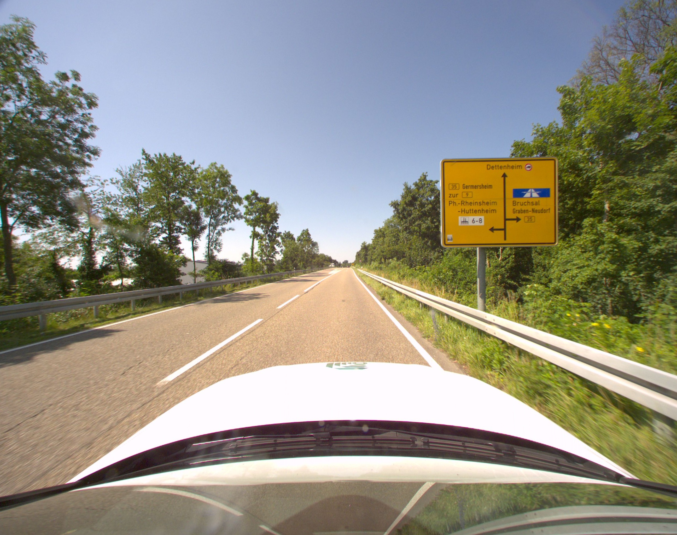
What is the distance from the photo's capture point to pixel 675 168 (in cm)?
845

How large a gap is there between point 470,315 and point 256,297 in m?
10.4

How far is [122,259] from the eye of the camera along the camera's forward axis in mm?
16785

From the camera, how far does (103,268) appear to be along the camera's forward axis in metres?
18.7

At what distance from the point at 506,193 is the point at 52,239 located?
23079 millimetres

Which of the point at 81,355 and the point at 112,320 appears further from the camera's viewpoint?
the point at 112,320

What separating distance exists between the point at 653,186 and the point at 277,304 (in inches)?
562

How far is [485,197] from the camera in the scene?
19.5 ft

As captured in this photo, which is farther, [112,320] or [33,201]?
[33,201]

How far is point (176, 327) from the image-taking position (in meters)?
6.58

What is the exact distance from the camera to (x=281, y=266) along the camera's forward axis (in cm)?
4919

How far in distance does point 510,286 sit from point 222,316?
59.9 feet

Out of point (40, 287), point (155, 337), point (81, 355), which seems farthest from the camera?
point (40, 287)

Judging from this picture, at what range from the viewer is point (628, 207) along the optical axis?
917 centimetres

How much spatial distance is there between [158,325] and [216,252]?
1980 centimetres

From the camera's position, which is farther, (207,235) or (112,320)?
(207,235)

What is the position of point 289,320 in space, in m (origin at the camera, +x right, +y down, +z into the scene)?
(-1.52, 1.53, 7.19)

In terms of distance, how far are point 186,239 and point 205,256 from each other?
6924mm

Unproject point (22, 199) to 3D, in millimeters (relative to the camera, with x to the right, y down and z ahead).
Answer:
(-15899, -3265, 12535)

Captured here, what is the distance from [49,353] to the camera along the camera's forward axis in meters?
4.70

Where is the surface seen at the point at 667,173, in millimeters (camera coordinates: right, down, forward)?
(10945, -3093, 8557)

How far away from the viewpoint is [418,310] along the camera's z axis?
7081 millimetres

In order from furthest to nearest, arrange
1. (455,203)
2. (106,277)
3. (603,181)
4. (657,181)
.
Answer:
(106,277)
(603,181)
(657,181)
(455,203)
